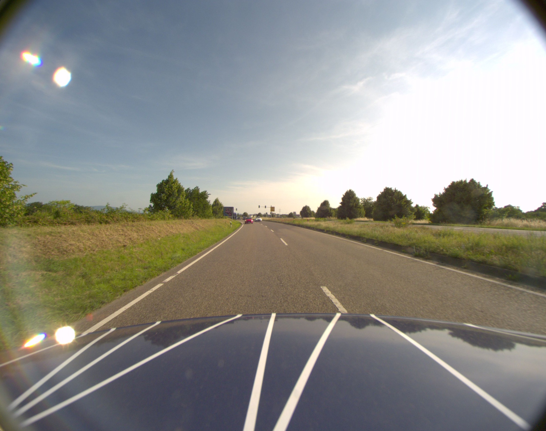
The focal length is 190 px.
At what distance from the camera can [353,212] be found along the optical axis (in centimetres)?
5635

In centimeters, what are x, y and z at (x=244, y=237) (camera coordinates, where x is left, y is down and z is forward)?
(241, 159, 1541)

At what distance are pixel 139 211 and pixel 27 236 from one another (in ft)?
25.5

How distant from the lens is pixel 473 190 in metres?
25.2

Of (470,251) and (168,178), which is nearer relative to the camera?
(470,251)

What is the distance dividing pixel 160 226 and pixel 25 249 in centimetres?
605

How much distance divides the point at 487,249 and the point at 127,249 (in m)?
11.7

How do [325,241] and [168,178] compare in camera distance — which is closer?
[325,241]

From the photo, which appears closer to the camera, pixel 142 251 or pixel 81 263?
pixel 81 263

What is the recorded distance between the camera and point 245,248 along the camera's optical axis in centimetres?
1029

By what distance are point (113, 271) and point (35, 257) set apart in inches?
57.1

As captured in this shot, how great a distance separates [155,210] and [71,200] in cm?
3600

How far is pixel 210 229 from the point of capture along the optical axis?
17.3 metres

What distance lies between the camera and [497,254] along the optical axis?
5574 mm

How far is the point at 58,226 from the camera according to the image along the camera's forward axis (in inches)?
292

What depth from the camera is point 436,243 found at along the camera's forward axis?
24.5ft

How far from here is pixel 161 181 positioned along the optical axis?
1925 cm

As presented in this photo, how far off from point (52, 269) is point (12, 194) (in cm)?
511

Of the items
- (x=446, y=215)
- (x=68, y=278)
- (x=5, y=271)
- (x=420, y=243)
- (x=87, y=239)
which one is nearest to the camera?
(x=5, y=271)

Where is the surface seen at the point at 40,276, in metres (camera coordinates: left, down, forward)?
(4.80, 1.20, 3.93)

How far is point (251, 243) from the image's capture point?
460 inches

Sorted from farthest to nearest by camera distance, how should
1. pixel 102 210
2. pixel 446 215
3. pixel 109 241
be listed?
pixel 446 215
pixel 102 210
pixel 109 241

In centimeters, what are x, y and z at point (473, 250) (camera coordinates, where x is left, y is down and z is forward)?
(-622, 102, 598)
